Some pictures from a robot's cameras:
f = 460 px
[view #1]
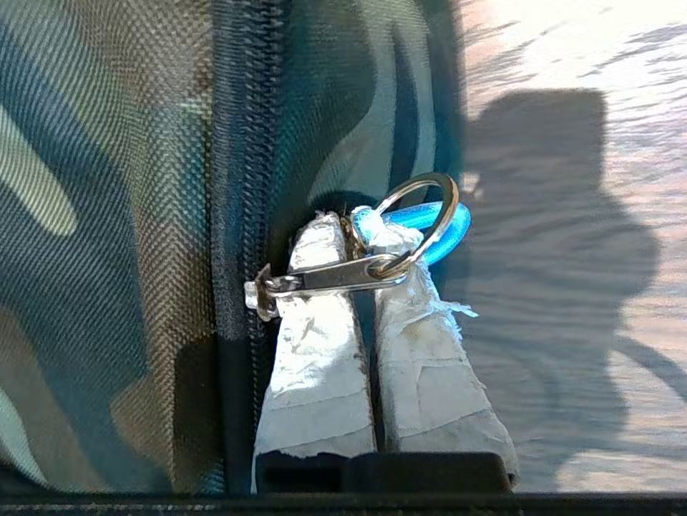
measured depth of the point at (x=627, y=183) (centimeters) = 21
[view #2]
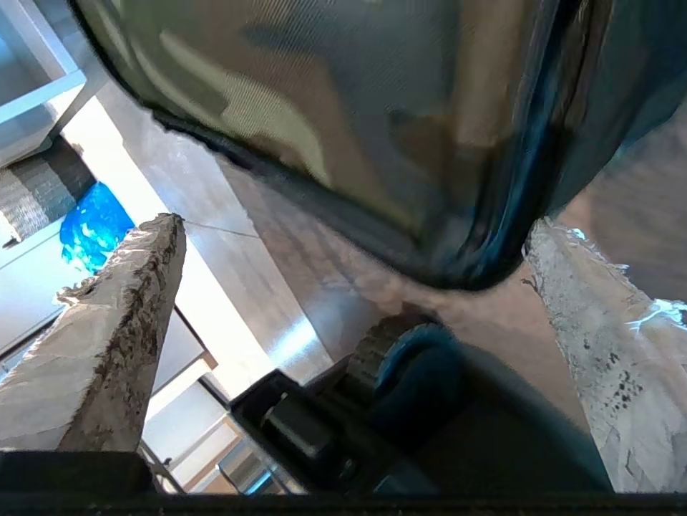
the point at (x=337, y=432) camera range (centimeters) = 46
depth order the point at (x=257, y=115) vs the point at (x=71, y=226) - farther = point at (x=71, y=226)
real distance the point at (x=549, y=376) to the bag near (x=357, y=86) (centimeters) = 42
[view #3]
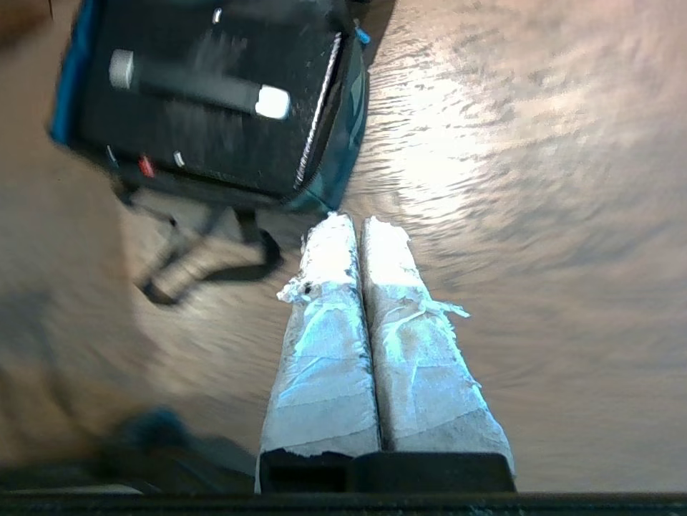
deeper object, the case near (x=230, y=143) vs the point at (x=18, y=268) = point at (x=18, y=268)
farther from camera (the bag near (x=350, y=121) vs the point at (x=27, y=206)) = point at (x=27, y=206)
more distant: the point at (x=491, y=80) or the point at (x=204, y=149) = point at (x=491, y=80)
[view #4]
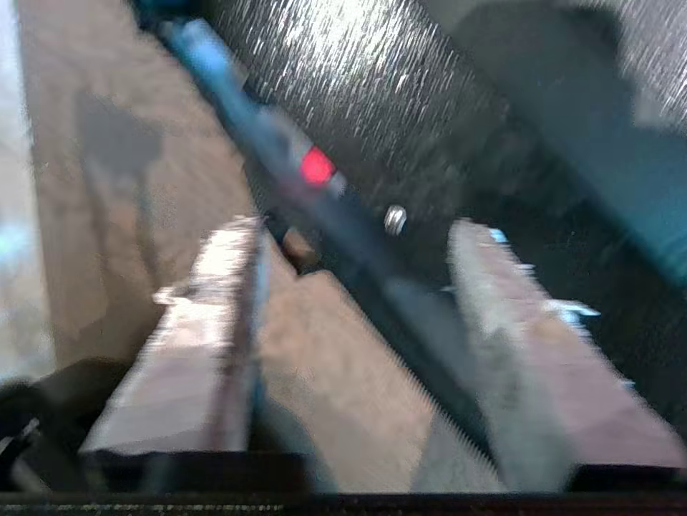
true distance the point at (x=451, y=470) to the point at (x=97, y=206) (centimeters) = 49
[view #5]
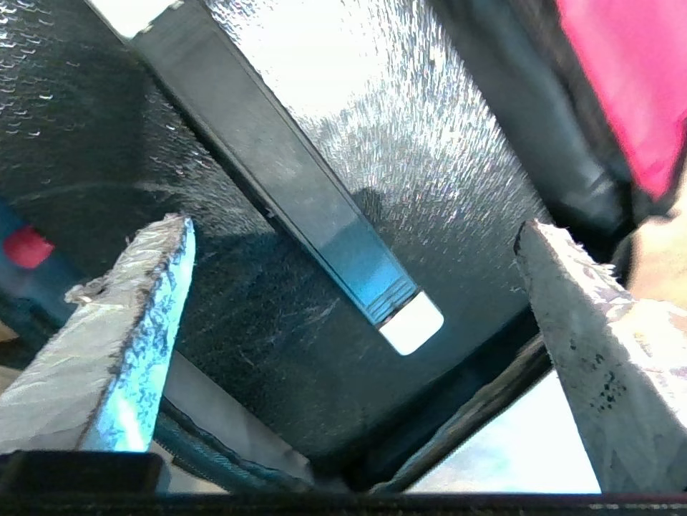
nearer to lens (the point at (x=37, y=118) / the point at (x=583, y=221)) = point at (x=37, y=118)
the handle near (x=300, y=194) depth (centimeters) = 18
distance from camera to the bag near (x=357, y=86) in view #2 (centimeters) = 18
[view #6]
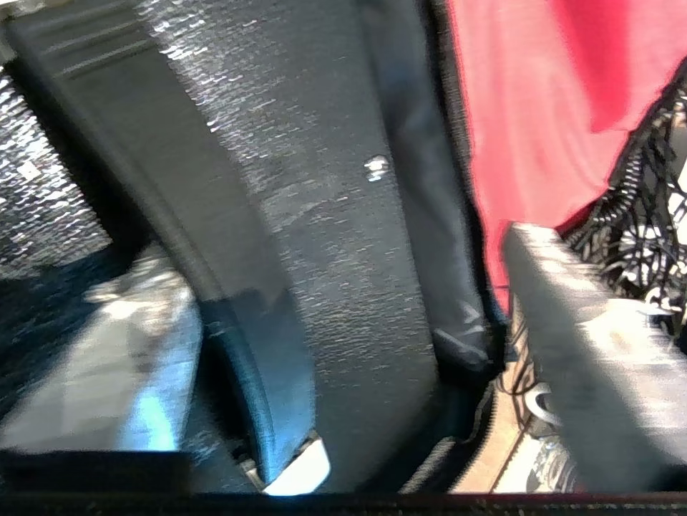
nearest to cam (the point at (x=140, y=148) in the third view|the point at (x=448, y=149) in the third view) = point at (x=140, y=148) in the third view
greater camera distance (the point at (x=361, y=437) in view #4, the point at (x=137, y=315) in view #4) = point at (x=137, y=315) in view #4
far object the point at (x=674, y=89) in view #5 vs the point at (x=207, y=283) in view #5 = point at (x=674, y=89) in view #5
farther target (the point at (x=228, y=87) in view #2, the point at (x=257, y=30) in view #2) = point at (x=228, y=87) in view #2
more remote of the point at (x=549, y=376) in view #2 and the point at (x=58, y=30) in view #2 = point at (x=58, y=30) in view #2
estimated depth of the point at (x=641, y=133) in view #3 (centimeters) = 55
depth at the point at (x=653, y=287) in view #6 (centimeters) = 61
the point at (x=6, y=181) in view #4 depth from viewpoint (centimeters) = 64
